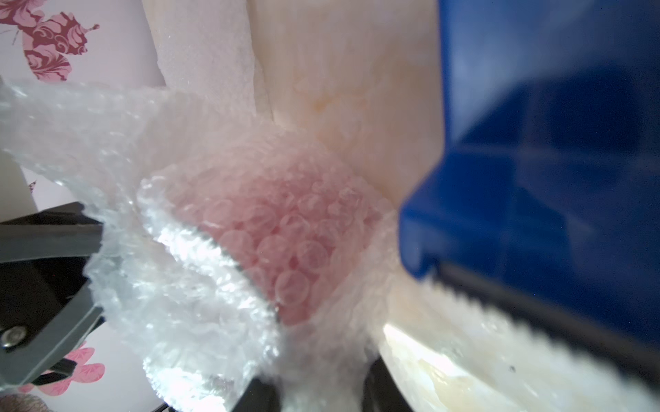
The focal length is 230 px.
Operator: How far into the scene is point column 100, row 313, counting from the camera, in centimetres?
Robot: About 10.6 cm.
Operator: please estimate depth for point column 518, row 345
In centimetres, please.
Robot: Roughly 9.3 cm.
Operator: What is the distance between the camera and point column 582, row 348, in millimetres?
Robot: It's roughly 78 mm from the lens.
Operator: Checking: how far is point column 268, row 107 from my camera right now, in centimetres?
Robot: I'd say 18.8 cm.
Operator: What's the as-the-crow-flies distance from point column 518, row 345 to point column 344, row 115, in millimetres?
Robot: They're about 125 mm apart.
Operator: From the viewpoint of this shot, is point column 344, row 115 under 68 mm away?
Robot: nope
